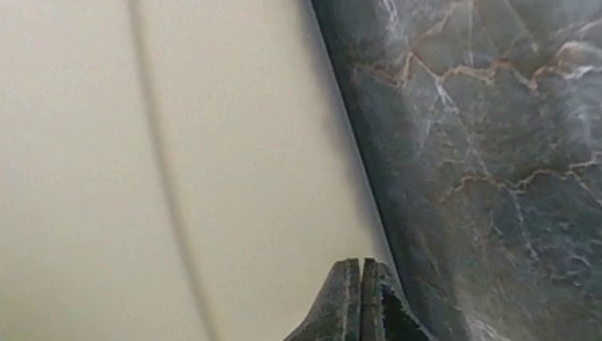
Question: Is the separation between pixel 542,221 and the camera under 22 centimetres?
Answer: yes

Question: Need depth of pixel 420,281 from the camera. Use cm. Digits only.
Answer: 16.5

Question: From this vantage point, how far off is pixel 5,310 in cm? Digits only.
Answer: 16.7

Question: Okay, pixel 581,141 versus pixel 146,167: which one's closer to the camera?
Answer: pixel 581,141

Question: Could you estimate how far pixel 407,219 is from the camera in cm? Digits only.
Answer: 15.6

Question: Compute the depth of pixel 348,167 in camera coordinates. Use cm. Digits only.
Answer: 16.8

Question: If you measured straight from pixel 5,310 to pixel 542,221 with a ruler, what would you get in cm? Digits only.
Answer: 12.4

